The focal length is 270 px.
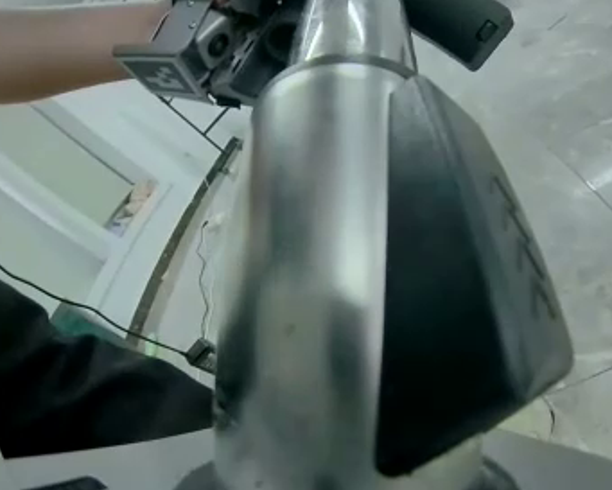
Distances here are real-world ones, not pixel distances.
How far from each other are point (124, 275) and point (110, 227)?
417 mm

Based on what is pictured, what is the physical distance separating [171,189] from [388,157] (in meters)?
2.863

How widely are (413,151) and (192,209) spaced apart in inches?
111.41

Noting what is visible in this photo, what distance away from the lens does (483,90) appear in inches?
25.16

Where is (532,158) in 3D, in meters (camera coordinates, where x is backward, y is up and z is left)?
(-0.412, 0.180, -0.429)

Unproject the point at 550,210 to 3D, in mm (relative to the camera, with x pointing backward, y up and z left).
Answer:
(-338, 65, -392)

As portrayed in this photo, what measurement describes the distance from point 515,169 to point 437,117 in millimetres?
529

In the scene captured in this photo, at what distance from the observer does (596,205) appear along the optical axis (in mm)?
280

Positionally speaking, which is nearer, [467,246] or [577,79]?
[467,246]

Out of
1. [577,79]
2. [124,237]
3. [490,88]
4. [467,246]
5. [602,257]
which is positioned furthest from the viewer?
[124,237]

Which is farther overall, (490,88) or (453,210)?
(490,88)

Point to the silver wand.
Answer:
(309, 275)

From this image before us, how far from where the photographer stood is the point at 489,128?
542 mm

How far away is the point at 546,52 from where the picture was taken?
0.539 metres

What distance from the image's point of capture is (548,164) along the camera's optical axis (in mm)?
380

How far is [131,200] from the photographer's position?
220.5 cm

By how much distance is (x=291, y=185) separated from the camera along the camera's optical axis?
92 millimetres

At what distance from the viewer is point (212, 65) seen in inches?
7.30
